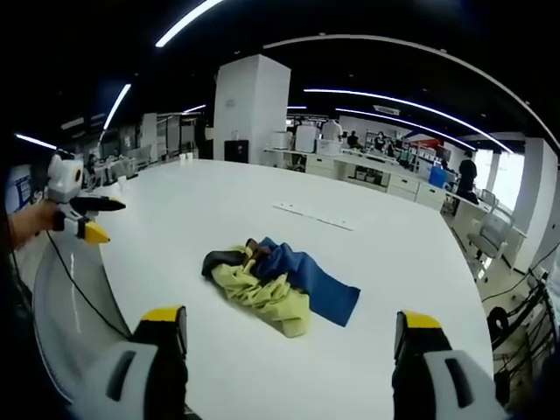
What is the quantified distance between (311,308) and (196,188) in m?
0.792

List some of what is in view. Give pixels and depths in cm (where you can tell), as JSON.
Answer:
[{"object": "garment", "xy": [276, 284], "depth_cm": 27.3}, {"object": "cable", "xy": [81, 293]}]

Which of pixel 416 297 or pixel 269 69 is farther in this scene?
pixel 269 69

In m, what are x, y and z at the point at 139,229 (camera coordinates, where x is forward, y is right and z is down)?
(0.454, -0.479, 0.012)

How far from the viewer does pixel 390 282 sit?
1.146 feet

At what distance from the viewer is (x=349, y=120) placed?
5.225 m

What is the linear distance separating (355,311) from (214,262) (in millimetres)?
273

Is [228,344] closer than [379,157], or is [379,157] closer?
[228,344]

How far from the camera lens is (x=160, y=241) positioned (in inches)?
16.49

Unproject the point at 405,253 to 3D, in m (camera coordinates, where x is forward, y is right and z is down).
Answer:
(0.447, 0.337, 0.078)

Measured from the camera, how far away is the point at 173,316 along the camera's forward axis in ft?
0.260

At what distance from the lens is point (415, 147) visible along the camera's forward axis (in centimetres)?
412.5

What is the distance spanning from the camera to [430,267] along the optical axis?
38.8 cm

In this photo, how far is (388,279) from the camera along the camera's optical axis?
1.168ft

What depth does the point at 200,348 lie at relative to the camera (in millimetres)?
201

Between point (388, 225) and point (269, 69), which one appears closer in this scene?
point (388, 225)

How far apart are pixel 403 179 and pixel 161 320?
7.811 feet

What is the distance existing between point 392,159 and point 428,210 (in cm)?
441.9
